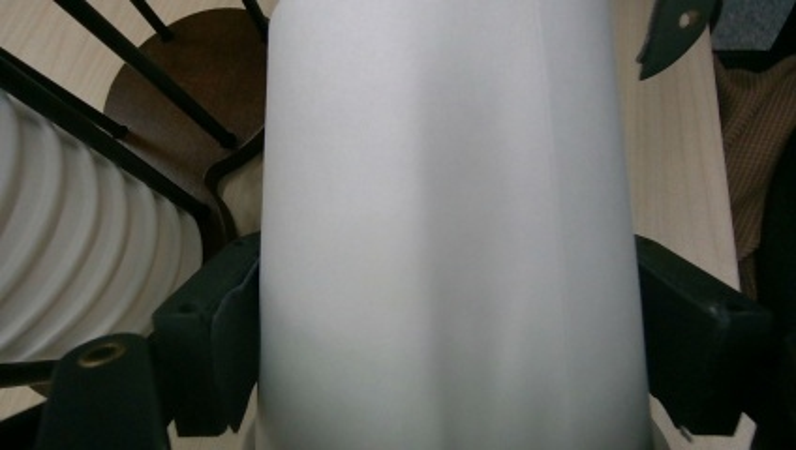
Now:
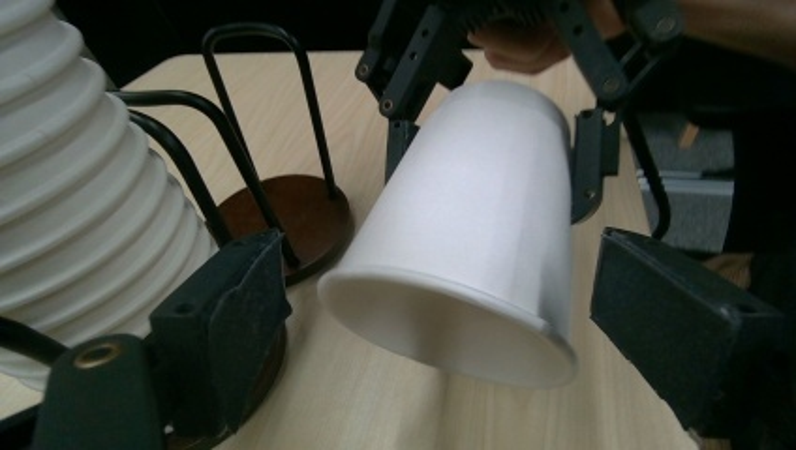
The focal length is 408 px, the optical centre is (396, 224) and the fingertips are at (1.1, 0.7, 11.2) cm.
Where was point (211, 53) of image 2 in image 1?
out of view
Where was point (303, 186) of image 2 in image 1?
[224, 27]
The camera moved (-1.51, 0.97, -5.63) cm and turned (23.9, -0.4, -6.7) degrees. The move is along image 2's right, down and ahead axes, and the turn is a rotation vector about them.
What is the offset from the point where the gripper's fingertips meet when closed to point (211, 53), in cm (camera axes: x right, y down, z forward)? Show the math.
In image 1: out of view, so can't triangulate
Estimated depth ≈ 24.2 cm
Right of the camera ≈ -11.1 cm
Down from the camera ≈ -10.3 cm
From the fingertips = (right, down, depth) − fingertips = (-11.1, -10.3, 24.2) − (1.1, 0.7, 11.2) = (-12.2, -11.0, 13.0) cm
Between the fingers? no
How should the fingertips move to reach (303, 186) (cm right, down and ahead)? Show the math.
In image 1: (224, 27)
Lens distortion: small
With the camera's turn undone = (224, 27) rotated by (-23.9, 0.4, 6.7) degrees = (258, 195)
Parallax in x = 258 − 303 = -45 px
Pixels from centre = 258 − 396 = -138 px
Depth = (focal length × move right − pixels from centre × move ahead) ÷ parallax = (408 × (-1.51) − (-138) × (-5.63)) ÷ (-45) = (-616.08 − 776.94) ÷ (-45) = -1393.02 ÷ (-45) = 31.0 cm
Right of the camera = (x − centre x) × depth ÷ focal length = (303 − 396) × 31.0 ÷ 408 = -7.1 cm
Down from the camera = (y − centre y) × depth ÷ focal length = (186 − 224) × 31.0 ÷ 408 = -2.9 cm
From the fingertips = (right, down, depth) − fingertips = (-7.1, -2.9, 31.0) − (1.1, 0.7, 11.2) = (-8.2, -3.6, 19.8) cm
Between the fingers? no
